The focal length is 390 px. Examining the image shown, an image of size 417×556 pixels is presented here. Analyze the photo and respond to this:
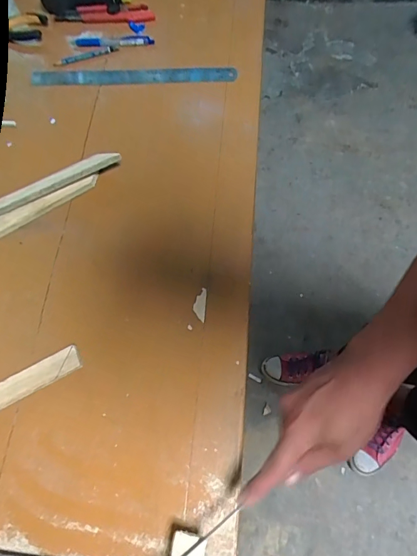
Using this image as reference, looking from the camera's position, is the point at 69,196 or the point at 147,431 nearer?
the point at 147,431

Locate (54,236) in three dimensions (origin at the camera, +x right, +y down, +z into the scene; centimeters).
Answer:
(-20.3, -5.4, 51.4)

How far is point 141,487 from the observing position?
15.66 inches

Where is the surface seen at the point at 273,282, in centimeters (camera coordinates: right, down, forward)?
(22.0, 1.6, 130.9)

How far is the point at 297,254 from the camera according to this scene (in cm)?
133.9

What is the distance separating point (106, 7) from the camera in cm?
63.2

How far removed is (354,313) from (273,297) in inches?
10.44

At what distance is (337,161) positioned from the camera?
1441mm

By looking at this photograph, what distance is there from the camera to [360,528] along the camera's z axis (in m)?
1.044

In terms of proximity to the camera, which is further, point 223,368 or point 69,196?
point 69,196

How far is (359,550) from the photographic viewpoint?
1.025 meters

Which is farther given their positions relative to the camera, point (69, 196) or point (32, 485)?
point (69, 196)

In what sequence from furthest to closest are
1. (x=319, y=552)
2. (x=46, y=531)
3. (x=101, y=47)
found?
(x=319, y=552) > (x=101, y=47) > (x=46, y=531)

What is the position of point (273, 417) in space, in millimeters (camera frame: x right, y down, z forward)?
(192, 414, 1154)

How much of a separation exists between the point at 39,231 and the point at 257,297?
2.817 feet

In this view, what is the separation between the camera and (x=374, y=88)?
1.559m

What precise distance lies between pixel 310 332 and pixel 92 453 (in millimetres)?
945

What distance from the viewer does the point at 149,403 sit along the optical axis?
0.429 metres

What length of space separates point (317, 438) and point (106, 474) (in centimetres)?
22.1

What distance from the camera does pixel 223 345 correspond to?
0.448 m

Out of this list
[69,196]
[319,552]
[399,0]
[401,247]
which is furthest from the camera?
[399,0]

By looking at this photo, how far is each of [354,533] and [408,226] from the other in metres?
0.958

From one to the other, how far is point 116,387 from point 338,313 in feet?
3.239
